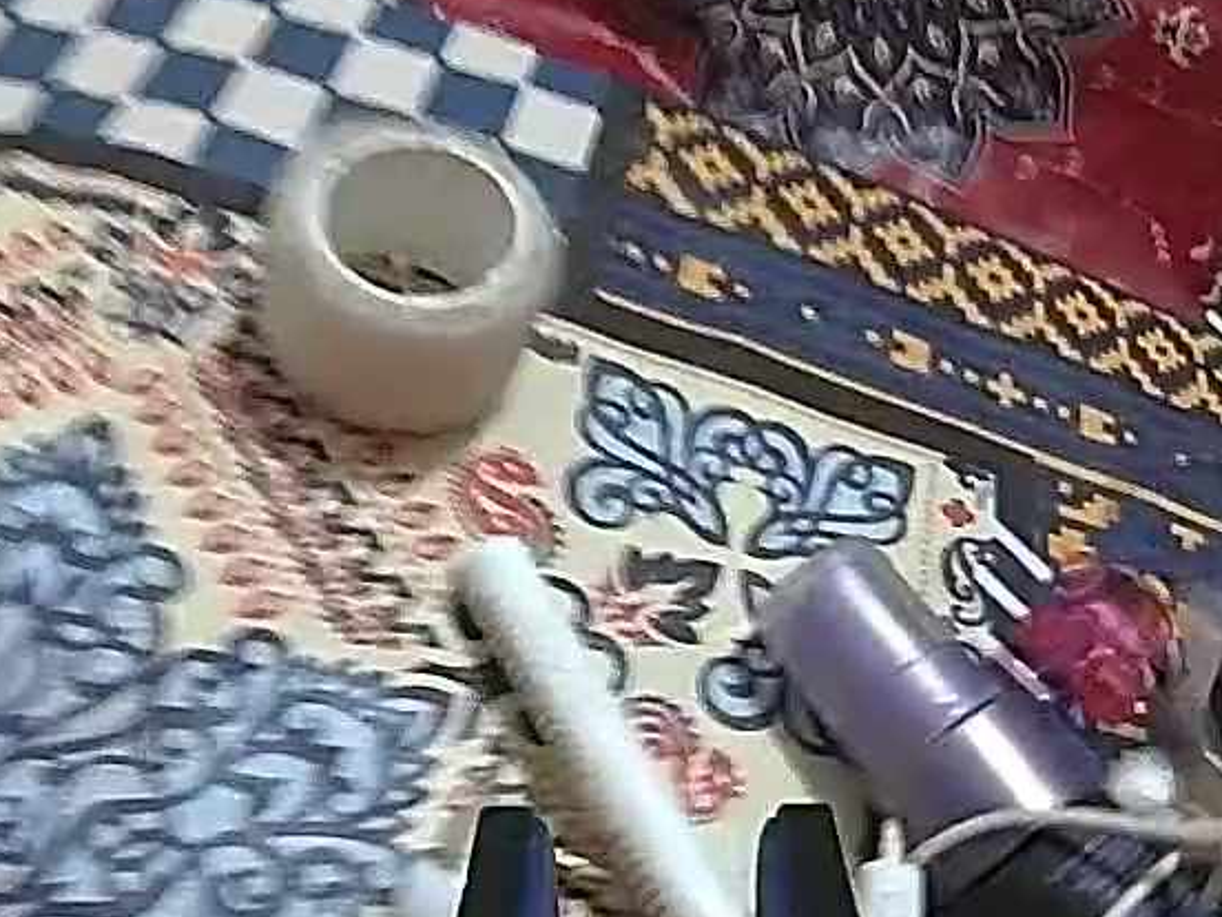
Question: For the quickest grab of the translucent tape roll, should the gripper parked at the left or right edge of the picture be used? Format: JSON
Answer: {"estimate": "left"}

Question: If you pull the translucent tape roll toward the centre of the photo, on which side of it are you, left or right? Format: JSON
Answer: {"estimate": "right"}

